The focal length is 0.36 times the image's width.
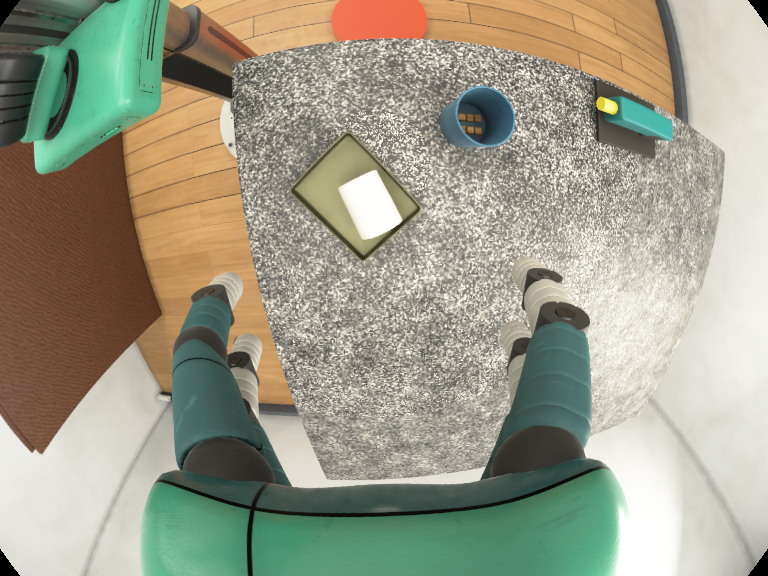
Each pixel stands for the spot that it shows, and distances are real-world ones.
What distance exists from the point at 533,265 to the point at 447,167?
0.38 metres

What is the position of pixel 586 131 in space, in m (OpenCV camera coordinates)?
(0.408, -0.316, 0.397)

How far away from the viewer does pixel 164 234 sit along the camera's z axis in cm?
119.9

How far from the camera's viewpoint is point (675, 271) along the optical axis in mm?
541

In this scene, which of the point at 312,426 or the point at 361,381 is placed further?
the point at 312,426

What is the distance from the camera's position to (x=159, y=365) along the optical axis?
160.2cm

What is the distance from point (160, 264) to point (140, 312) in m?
0.31

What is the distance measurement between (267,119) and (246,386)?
0.46 meters

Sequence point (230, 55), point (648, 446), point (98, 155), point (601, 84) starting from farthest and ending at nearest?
point (648, 446), point (98, 155), point (230, 55), point (601, 84)

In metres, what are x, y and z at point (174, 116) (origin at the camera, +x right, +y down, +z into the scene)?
(-1.053, -0.862, 0.937)

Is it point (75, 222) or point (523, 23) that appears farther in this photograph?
point (523, 23)

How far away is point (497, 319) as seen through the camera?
0.57 meters

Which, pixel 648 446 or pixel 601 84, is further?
pixel 648 446

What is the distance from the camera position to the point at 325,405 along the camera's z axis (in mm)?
670

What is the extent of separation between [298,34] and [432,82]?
1020 mm

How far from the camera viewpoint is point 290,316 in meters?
0.55

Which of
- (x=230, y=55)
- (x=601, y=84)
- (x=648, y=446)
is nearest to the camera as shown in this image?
(x=601, y=84)

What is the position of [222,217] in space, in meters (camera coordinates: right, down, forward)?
(-0.795, -0.347, 1.191)

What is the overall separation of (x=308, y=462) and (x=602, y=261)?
176.8 centimetres

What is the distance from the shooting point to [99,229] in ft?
2.87

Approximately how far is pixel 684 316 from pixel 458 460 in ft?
3.44

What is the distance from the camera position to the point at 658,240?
0.50 meters

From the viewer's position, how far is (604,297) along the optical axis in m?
0.56
